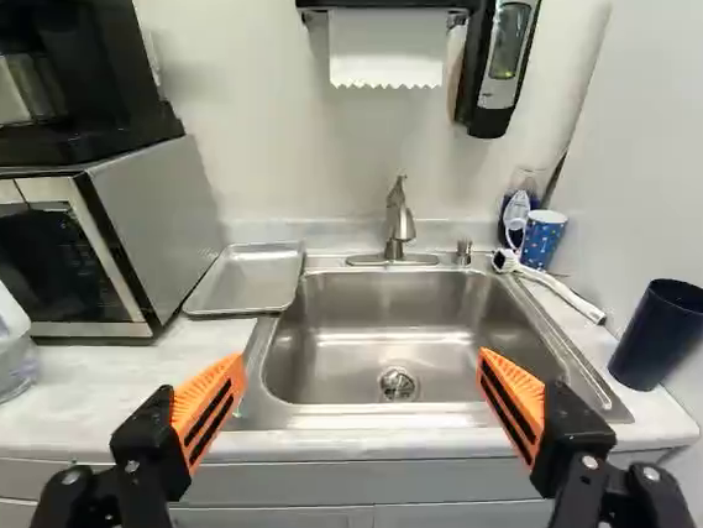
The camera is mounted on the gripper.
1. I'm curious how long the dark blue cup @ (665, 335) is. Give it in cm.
Around 18.0 centimetres.
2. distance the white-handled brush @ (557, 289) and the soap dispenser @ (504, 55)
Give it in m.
Around 0.511 metres.
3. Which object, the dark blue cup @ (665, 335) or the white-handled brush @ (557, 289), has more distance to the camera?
The white-handled brush.
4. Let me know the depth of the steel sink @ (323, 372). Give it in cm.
Around 77.3 centimetres.
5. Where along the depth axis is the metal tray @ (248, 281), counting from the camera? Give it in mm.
Around 767 millimetres.
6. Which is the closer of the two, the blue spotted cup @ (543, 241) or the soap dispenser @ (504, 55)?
The soap dispenser.
